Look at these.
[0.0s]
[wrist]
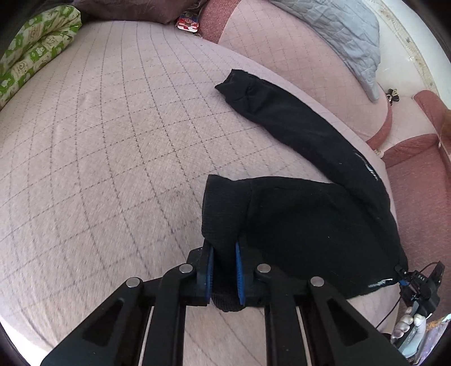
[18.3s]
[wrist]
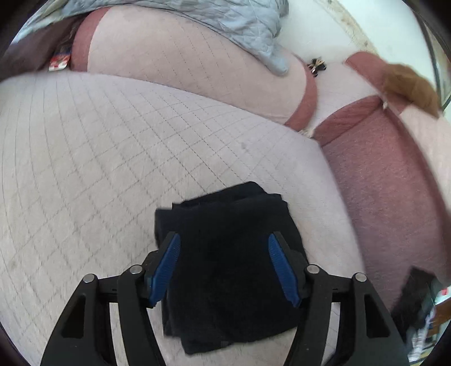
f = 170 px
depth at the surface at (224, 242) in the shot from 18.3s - 0.171 meters
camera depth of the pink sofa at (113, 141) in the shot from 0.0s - 0.148 meters
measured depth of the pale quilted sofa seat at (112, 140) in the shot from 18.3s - 0.215 meters
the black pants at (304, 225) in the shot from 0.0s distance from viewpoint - 0.179 meters
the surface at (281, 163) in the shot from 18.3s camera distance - 0.387 meters
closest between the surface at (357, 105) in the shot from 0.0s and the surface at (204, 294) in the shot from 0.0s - The surface at (204, 294) in the shot from 0.0s
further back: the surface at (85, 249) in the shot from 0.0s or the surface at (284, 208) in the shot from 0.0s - The surface at (284, 208) in the shot from 0.0s
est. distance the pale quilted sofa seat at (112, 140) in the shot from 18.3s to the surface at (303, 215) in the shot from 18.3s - 0.372 meters
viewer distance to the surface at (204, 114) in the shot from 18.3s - 0.348 meters
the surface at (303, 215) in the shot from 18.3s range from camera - 0.330 meters
